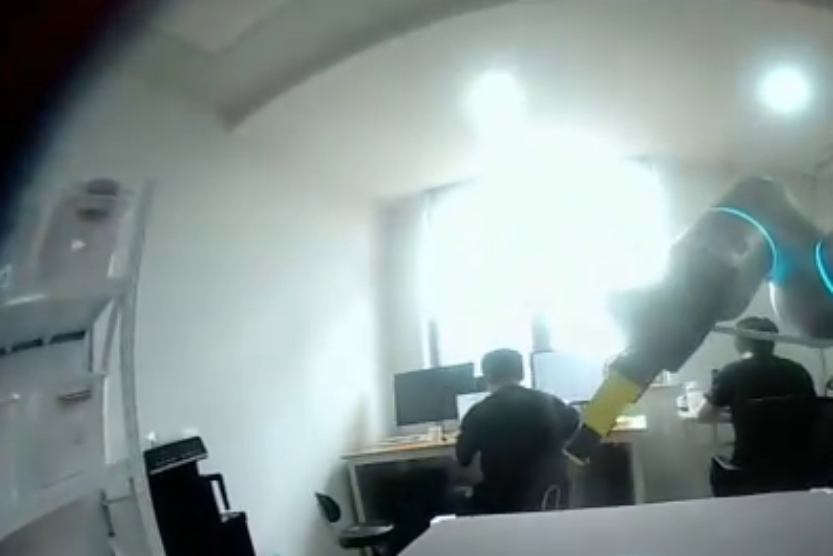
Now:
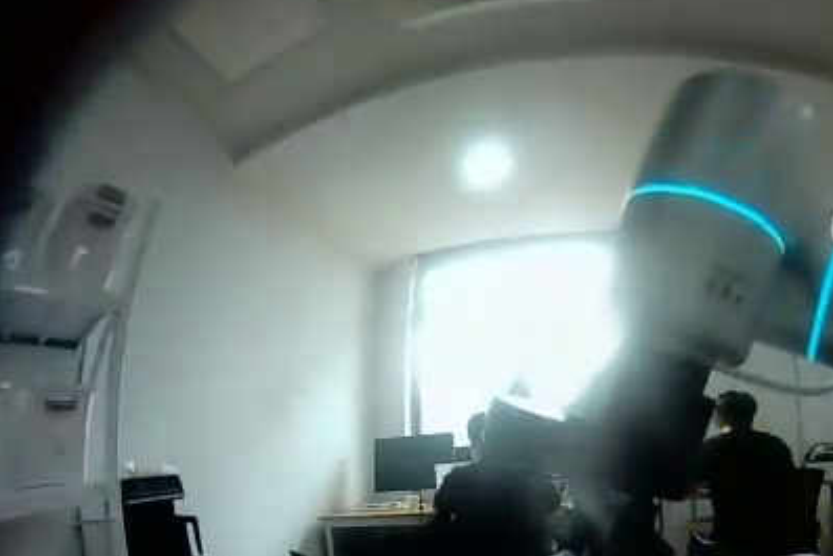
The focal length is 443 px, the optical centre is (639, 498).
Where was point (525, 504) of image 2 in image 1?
[547, 436]
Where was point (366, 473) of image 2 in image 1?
[387, 408]
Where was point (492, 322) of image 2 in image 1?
[507, 251]
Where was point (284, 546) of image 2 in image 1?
[309, 489]
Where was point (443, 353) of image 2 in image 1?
[460, 285]
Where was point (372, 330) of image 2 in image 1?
[385, 268]
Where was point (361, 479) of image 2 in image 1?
[383, 414]
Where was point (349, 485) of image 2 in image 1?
[371, 421]
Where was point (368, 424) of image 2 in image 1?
[386, 360]
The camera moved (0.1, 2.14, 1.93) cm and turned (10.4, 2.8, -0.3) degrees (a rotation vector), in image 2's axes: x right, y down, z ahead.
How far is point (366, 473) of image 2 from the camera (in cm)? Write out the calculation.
Match in image 1: (387, 408)
Lens distortion: too large to triangulate
Estimated depth ≈ 246.6 cm
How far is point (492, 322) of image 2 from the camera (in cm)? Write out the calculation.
Match in image 1: (507, 251)
Lens distortion: too large to triangulate
Estimated depth ≈ 258.1 cm
